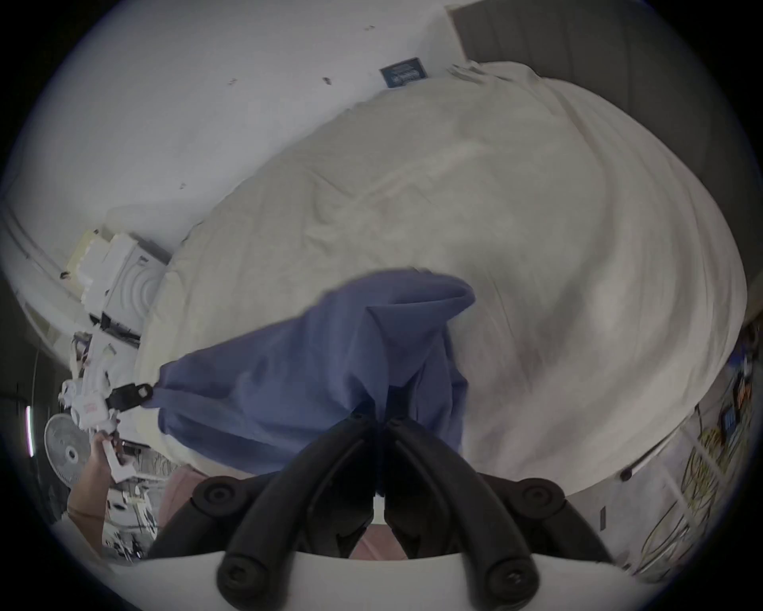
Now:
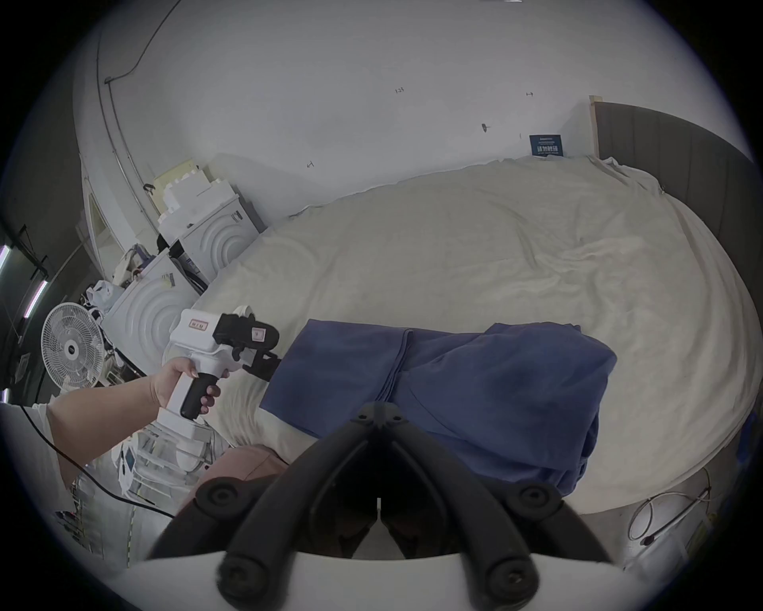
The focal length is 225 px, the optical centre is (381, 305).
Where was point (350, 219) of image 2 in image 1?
[211, 235]
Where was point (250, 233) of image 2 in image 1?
[159, 270]
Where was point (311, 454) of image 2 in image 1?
on the gripper
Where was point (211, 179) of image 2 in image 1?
[110, 239]
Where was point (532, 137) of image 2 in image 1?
[383, 71]
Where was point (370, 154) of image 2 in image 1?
[227, 154]
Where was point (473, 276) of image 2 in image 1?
[256, 277]
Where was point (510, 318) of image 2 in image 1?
[270, 319]
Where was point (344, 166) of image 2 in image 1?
[210, 175]
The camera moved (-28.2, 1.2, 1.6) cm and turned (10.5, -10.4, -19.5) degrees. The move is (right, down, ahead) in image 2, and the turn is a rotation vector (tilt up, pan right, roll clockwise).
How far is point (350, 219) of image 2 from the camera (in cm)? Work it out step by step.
Match in image 1: (211, 235)
Lens distortion: too large to triangulate
Depth ≈ 77.4 cm
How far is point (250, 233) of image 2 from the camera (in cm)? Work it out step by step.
Match in image 1: (159, 270)
Lens distortion: too large to triangulate
Depth ≈ 138.0 cm
